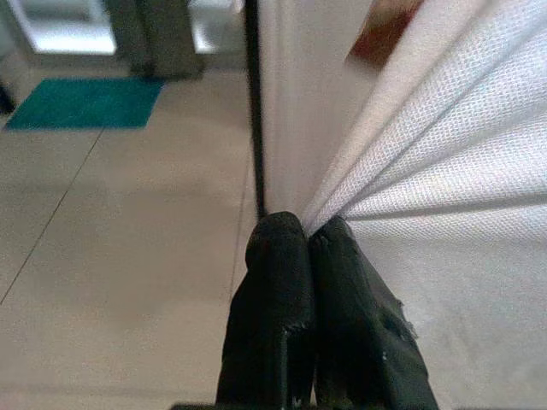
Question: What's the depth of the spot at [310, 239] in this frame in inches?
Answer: 3.2

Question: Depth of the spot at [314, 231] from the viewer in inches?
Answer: 3.3

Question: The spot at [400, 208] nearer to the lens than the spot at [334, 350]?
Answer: No.

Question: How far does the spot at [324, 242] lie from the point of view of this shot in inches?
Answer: 3.0

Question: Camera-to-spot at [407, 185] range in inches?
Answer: 3.2

